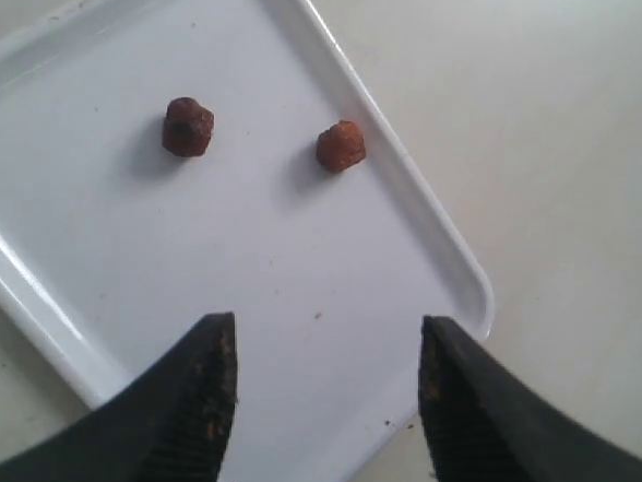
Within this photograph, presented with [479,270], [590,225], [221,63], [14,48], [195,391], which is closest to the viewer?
[195,391]

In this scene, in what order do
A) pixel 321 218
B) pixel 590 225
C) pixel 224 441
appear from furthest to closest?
pixel 590 225 > pixel 321 218 > pixel 224 441

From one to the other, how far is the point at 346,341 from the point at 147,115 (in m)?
0.151

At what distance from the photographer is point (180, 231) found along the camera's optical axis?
10.08 inches

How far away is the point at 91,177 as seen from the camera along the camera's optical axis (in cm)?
24.2

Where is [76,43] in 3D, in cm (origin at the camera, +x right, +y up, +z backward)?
(-10.8, 8.8, -23.8)

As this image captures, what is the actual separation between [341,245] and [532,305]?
0.434ft

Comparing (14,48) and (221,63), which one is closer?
(14,48)

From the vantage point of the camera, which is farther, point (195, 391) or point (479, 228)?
point (479, 228)

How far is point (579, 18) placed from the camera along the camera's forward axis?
339 mm

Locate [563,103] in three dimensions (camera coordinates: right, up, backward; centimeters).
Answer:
(15.4, 8.7, -33.6)

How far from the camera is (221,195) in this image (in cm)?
26.2

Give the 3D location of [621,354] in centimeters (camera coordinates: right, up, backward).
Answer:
(19.7, -7.4, -35.7)

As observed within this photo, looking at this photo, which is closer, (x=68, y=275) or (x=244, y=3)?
(x=68, y=275)

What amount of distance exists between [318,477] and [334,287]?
3.79 inches

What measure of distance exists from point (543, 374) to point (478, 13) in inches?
8.71

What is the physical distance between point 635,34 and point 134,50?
321 millimetres

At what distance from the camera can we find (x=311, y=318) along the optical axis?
0.921ft

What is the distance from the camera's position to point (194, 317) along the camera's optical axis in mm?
260

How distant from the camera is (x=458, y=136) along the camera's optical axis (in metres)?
0.310

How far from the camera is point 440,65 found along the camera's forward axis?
0.304 meters

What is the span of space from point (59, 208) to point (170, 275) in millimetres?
56

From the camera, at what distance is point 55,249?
238 millimetres
